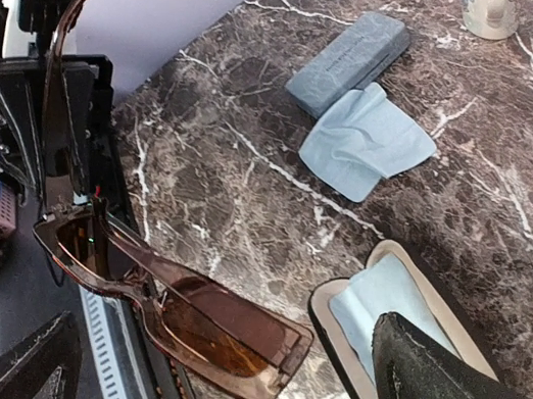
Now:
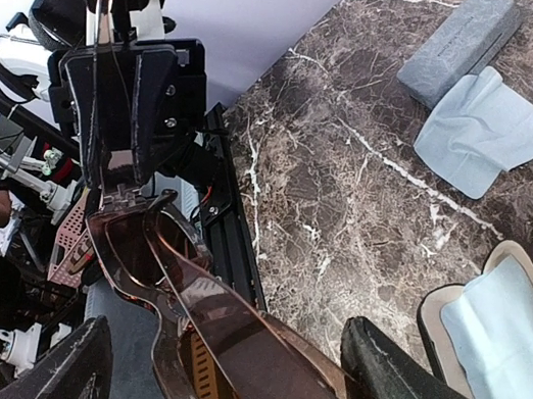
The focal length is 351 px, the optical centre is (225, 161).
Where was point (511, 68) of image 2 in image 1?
[395, 86]
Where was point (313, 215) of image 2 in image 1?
[202, 215]
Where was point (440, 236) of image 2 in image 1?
[324, 235]
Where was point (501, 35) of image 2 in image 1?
[389, 55]
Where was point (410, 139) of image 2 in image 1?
[296, 145]
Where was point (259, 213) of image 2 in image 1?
[148, 213]
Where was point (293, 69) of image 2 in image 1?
[183, 72]
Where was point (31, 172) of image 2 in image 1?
out of view
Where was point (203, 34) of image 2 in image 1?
[100, 34]
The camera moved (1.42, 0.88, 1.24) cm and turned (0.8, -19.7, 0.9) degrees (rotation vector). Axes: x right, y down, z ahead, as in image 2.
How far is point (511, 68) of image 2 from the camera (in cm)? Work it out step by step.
Same point in image 1: (395, 86)
Lens distortion: too large to triangulate
Depth by eye ≈ 26.3 cm
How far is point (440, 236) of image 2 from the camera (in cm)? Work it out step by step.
Same point in image 1: (324, 235)
Lens distortion: too large to triangulate
Depth by eye ≈ 25.7 cm
